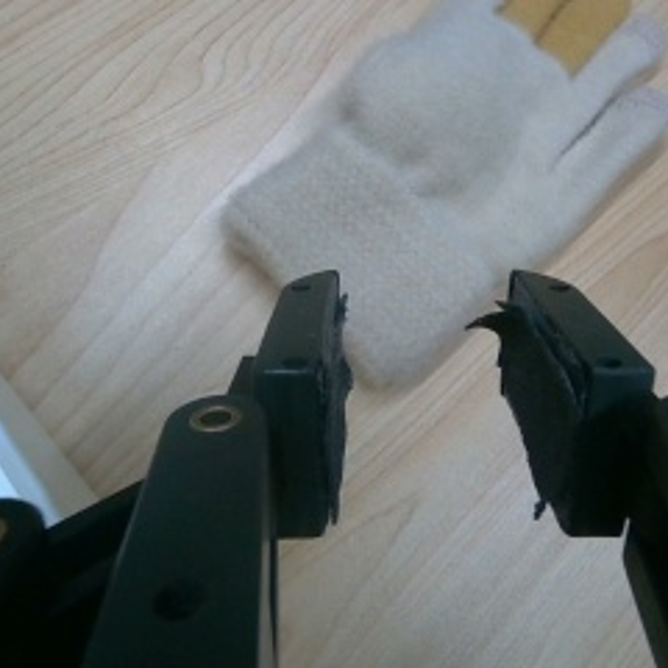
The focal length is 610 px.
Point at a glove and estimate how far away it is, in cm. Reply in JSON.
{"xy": [468, 157], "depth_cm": 19.6}
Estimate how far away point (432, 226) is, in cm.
18.9
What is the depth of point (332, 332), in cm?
9.6
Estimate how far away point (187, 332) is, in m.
0.182
